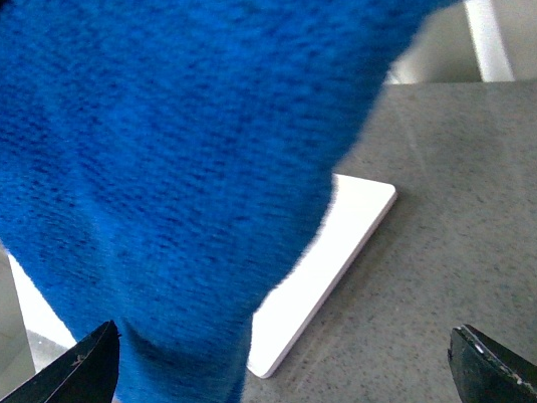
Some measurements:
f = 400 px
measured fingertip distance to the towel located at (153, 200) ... 2 in
